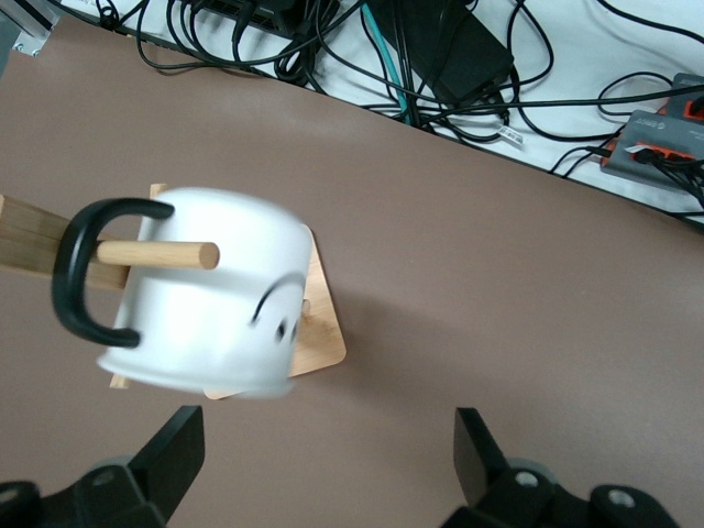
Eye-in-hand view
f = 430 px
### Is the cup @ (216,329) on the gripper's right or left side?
left

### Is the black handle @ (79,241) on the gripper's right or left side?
left

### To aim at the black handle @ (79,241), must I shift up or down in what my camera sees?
up

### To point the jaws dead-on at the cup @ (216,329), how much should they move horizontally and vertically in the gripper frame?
51 mm to the left and 34 mm up

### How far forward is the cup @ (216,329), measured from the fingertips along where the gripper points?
around 25 mm

